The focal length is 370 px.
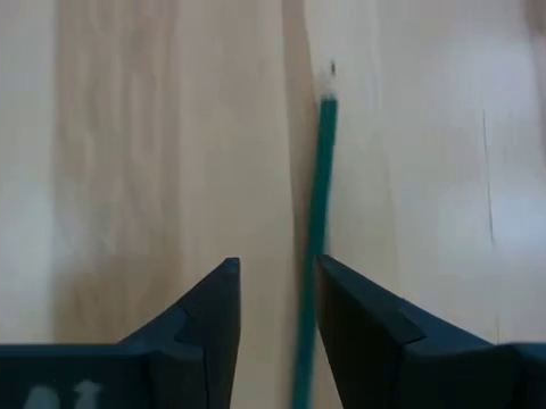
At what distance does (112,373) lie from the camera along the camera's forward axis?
1.35 inches

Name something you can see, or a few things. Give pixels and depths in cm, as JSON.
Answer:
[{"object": "dark grey-green pencil", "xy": [320, 183], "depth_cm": 15.6}]

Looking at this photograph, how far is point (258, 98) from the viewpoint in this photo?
156 mm

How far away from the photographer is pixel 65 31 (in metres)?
0.141

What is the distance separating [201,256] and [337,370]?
0.073 metres

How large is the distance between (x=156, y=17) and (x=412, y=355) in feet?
0.507

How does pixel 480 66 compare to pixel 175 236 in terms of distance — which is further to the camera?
pixel 480 66

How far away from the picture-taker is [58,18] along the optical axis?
141 mm

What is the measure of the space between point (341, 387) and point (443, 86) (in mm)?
148

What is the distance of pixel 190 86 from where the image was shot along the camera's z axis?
0.150 m

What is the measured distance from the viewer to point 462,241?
17.0 cm

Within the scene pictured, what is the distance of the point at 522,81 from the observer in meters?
0.188

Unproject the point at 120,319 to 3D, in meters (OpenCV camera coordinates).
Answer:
(-0.058, 0.044, 0.133)

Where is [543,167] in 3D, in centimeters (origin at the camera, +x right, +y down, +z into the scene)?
(12.7, -1.7, 18.5)

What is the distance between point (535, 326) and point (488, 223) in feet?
0.166

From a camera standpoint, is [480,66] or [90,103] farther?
[480,66]

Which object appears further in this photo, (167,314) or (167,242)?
(167,242)

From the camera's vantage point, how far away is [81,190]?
135 mm
